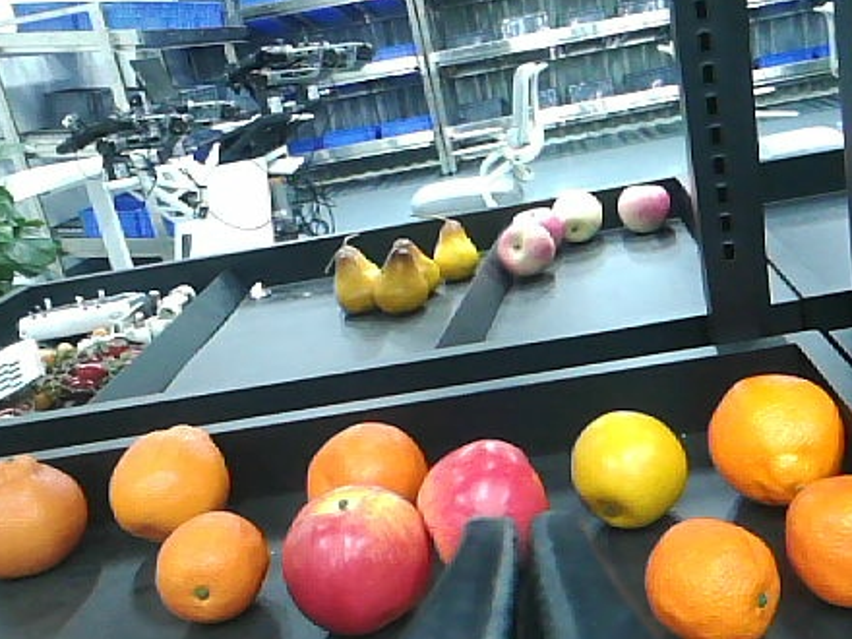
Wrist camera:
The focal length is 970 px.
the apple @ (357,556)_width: 4 inches
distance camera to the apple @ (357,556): 23 inches
